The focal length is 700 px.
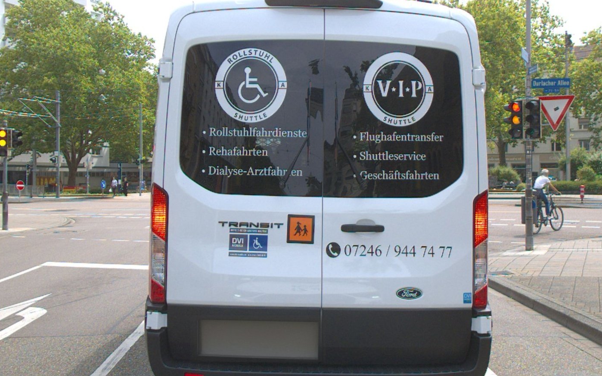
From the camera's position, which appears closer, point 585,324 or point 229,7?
point 229,7

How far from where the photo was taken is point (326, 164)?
3739mm

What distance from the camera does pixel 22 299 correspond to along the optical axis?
9331 millimetres

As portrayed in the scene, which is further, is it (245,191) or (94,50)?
(94,50)

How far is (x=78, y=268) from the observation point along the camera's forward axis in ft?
40.9

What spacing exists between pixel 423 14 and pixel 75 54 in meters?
71.7

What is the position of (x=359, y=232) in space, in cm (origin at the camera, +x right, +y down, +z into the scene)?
(32, 23, 378)

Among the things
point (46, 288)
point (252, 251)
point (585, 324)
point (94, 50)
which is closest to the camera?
point (252, 251)

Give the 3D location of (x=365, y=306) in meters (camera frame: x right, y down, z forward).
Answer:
(0.34, 0.60, 3.70)

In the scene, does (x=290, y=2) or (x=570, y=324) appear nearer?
(x=290, y=2)

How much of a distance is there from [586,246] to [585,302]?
820cm

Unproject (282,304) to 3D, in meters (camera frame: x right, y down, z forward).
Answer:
(-0.10, 0.59, 3.69)

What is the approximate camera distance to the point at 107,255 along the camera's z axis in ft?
47.6

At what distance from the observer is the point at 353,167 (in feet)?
12.4

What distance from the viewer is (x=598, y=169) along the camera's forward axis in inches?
2284

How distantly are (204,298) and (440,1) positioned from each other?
207 cm

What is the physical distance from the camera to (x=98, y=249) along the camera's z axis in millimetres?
15925

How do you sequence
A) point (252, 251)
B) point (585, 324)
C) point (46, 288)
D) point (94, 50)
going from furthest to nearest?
point (94, 50) → point (46, 288) → point (585, 324) → point (252, 251)

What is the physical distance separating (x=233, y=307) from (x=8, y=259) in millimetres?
11955

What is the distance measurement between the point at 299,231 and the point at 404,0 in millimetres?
1378

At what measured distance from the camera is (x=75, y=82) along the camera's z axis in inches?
2868

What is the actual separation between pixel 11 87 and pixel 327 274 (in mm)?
79391

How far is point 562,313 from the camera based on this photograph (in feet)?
25.6
